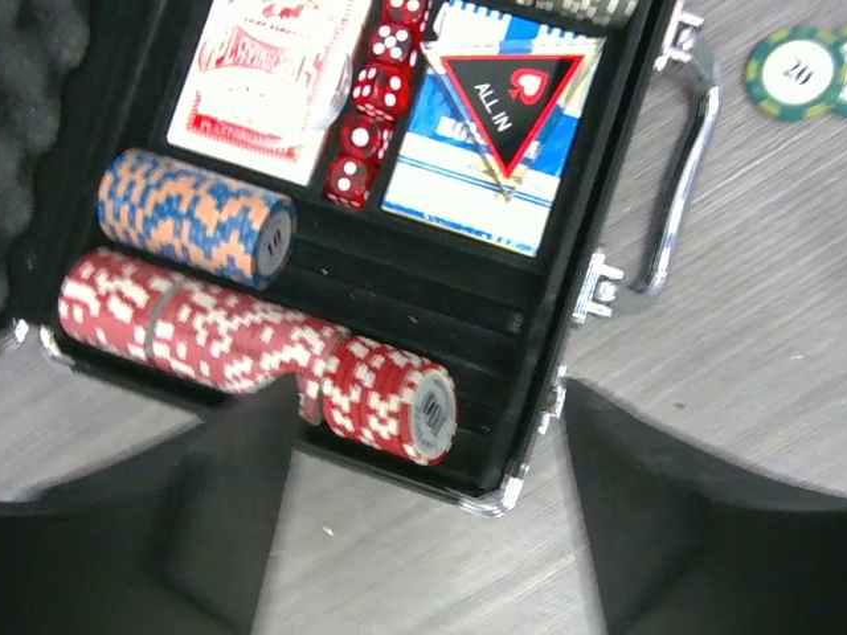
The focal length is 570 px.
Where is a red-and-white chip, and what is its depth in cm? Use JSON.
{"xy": [118, 287], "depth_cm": 22.0}
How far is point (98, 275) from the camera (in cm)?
22.2
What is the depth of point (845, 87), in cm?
23.9
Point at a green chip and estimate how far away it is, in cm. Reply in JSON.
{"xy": [796, 78], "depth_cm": 24.2}
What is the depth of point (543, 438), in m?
0.251
